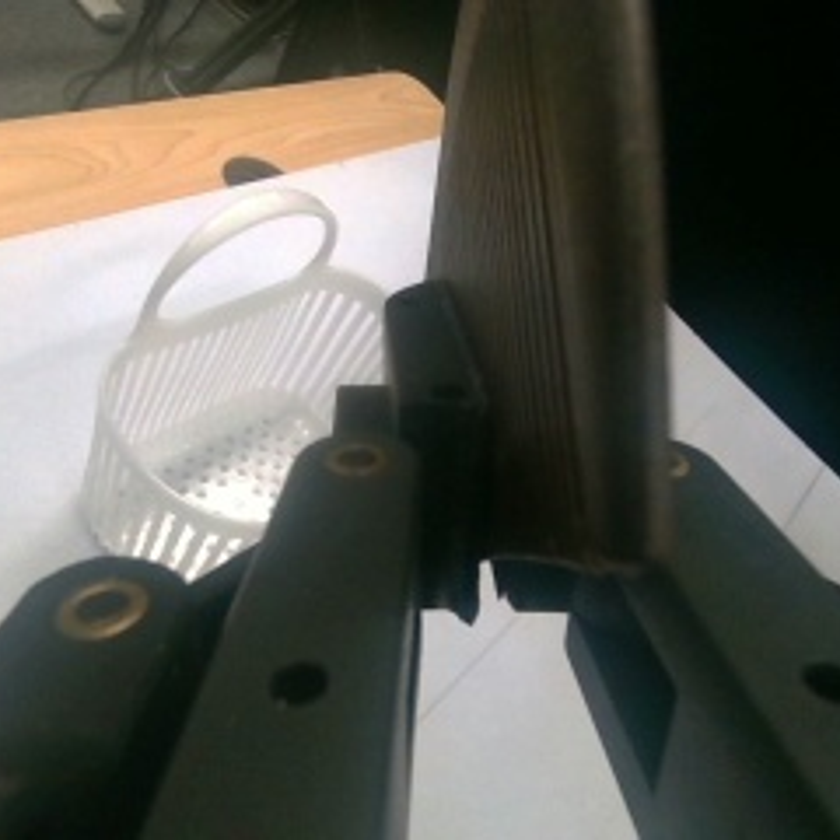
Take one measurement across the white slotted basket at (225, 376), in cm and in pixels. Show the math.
True size ≈ 14.8 cm
Opposite edges: (102, 545), (334, 238)
Size in the image = sqrt((334 - 102)^2 + (545 - 238)^2) = 385 px
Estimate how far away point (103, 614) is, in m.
0.063
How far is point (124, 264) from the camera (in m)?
0.391
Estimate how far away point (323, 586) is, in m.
0.065
